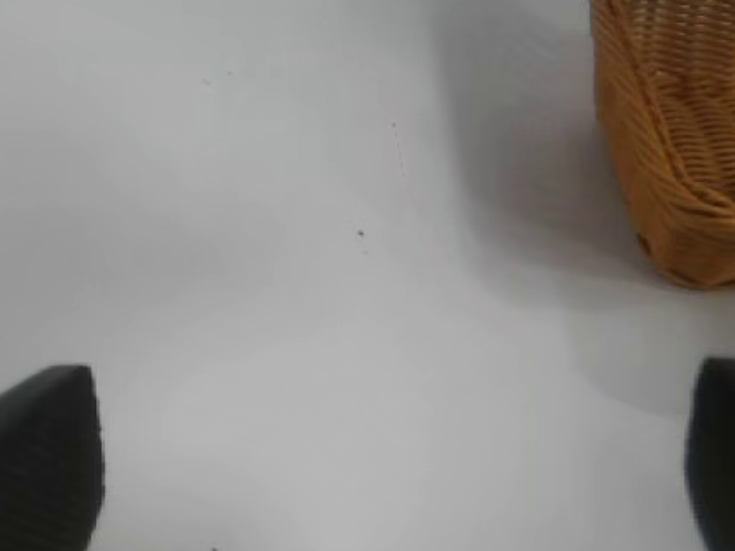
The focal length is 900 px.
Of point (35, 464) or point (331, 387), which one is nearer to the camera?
point (35, 464)

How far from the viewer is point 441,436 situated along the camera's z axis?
39.3 cm

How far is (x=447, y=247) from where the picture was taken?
1.501 ft

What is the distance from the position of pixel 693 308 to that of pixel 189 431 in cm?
24.6

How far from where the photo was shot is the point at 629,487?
383 mm

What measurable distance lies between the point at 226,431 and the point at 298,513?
48 millimetres

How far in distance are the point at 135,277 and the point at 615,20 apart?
0.270m

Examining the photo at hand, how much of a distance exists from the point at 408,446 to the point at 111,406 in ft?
0.421

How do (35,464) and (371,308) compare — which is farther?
(371,308)

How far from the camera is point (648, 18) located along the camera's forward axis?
1.653 ft

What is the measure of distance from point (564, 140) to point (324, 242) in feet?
0.512

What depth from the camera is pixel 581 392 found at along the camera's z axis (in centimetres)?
40.9

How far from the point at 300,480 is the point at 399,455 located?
4.3 centimetres

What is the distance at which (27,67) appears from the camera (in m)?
0.519

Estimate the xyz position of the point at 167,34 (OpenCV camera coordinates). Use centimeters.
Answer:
(-12.0, -14.5, 54.4)

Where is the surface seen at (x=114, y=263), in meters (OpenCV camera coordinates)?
(-0.121, -0.006, 0.441)

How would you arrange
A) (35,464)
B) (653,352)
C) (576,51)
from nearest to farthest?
(35,464) → (653,352) → (576,51)

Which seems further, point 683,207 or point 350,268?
point 350,268

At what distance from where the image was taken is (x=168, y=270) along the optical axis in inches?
17.35

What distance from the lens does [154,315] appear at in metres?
0.424

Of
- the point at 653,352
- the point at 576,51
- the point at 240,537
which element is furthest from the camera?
the point at 576,51

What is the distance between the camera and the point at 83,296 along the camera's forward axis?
0.429 metres

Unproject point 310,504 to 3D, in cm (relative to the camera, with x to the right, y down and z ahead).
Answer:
(-2.3, 9.3, 37.3)
